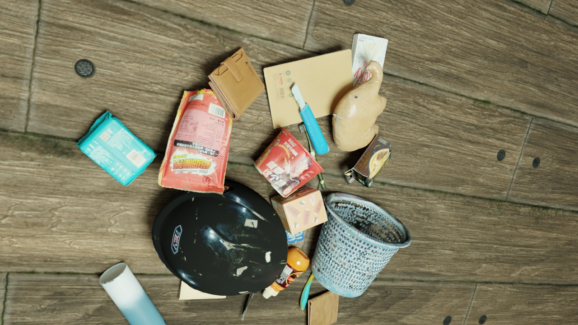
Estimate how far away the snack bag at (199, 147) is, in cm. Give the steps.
Edge pixels: (202, 89), (190, 191)
Actual size ≈ 20.8 cm
Apparent size = sqrt((202 - 190)^2 + (191 - 89)^2) = 103 px
Focal length ≈ 410 px
Distance from the camera = focal length * actual size / apparent size = 410 * 20.8 / 103 = 82.8 cm
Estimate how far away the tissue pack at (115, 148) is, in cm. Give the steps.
Edge pixels: (90, 127), (142, 173)
Actual size ≈ 13.9 cm
Apparent size = sqrt((142 - 90)^2 + (173 - 127)^2) = 69 px
Distance from the camera = focal length * actual size / apparent size = 410 * 13.9 / 69 = 82.6 cm
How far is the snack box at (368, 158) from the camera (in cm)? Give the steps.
Edge pixels: (385, 140), (349, 183)
Actual size ≈ 14.3 cm
Apparent size = sqrt((385 - 349)^2 + (183 - 140)^2) = 56 px
Distance from the camera = focal length * actual size / apparent size = 410 * 14.3 / 56 = 104.7 cm
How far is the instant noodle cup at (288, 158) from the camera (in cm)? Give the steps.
Edge pixels: (281, 128), (321, 172)
Actual size ≈ 13.5 cm
Apparent size = sqrt((321 - 281)^2 + (172 - 128)^2) = 59 px
Distance from the camera = focal length * actual size / apparent size = 410 * 13.5 / 59 = 93.8 cm
